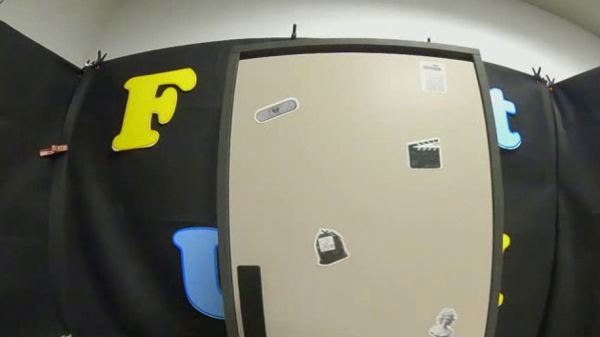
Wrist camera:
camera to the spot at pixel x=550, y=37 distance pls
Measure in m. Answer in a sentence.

From the viewpoint of this photo, the spot at pixel x=550, y=37 is 1.109 metres away.

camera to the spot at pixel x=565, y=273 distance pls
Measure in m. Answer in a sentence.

From the viewpoint of this photo, the spot at pixel x=565, y=273 is 0.760 metres away.

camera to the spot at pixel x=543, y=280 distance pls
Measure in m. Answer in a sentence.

From the viewpoint of this photo, the spot at pixel x=543, y=280 is 0.848 metres away.

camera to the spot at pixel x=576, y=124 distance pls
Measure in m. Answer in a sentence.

From the viewpoint of this photo, the spot at pixel x=576, y=124 is 0.829 metres away.

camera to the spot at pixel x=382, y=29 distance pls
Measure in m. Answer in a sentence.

From the viewpoint of this photo, the spot at pixel x=382, y=29 is 1.084 metres away.

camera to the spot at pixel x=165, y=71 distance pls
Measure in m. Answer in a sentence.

From the viewpoint of this photo, the spot at pixel x=165, y=71 is 0.996 metres away.

